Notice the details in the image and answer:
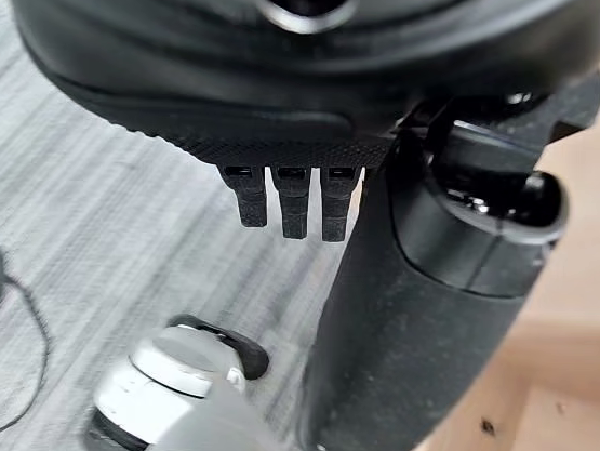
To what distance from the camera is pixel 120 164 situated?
0.619 metres

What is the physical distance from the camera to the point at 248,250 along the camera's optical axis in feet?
2.149

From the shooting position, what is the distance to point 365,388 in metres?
0.072

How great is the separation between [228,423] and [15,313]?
491 mm

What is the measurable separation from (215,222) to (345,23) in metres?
0.626

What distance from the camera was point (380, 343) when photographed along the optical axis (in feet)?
0.215

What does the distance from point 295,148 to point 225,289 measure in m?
0.580

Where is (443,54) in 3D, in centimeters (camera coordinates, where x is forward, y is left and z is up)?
(4.4, -2.0, 2.3)

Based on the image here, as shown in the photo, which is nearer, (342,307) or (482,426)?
(342,307)

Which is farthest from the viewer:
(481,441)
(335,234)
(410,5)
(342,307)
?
(481,441)

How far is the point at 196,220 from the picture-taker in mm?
637

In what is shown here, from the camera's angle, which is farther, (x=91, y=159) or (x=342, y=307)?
(x=91, y=159)

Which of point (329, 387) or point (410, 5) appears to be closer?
point (410, 5)

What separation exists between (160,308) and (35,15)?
0.609m

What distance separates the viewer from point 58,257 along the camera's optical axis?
571 mm

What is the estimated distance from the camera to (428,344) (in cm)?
6.2

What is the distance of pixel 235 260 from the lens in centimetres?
64.4

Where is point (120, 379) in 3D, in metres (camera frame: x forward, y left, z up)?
(0.298, 0.154, -0.133)

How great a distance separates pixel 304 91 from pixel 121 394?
32.5cm

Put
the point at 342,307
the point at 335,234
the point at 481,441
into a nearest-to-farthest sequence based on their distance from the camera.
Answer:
the point at 342,307
the point at 335,234
the point at 481,441

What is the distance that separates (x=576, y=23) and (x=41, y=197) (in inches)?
27.93

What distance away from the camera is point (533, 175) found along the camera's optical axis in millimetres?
57

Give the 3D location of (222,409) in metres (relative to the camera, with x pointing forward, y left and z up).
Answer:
(0.254, 0.058, -0.139)
